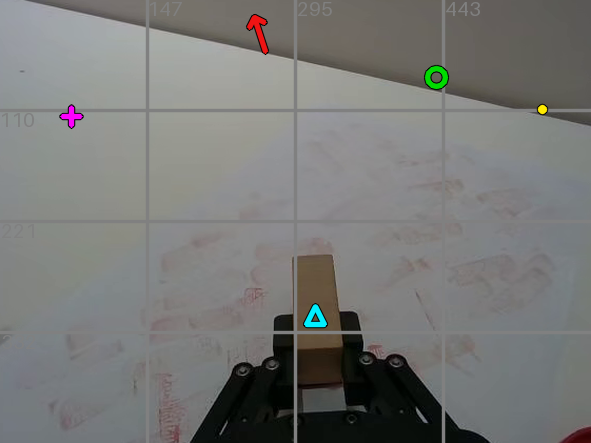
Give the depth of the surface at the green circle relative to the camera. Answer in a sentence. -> It's 36.4 cm away.
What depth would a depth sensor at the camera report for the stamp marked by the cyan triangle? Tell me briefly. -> Around 16.4 cm.
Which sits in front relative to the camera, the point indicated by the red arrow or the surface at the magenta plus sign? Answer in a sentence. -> The surface at the magenta plus sign sits closer.
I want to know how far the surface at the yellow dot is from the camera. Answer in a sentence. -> That's 34.2 cm.
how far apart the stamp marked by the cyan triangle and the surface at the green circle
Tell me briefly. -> About 28.5 cm, straight-line.
